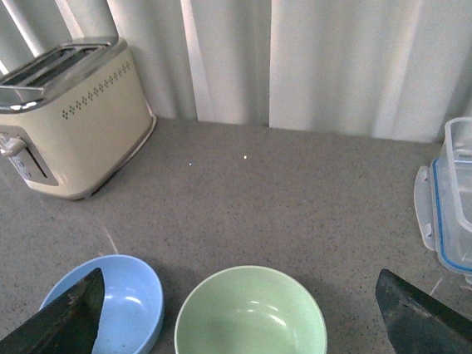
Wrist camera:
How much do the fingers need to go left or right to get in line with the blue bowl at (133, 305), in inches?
left: 4 in
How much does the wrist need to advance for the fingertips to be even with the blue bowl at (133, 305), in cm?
19 cm
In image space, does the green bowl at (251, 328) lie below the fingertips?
yes
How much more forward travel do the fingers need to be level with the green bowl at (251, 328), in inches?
6 in
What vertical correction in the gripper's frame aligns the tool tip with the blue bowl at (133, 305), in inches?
down: 9 in
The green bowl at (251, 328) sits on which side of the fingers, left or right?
right
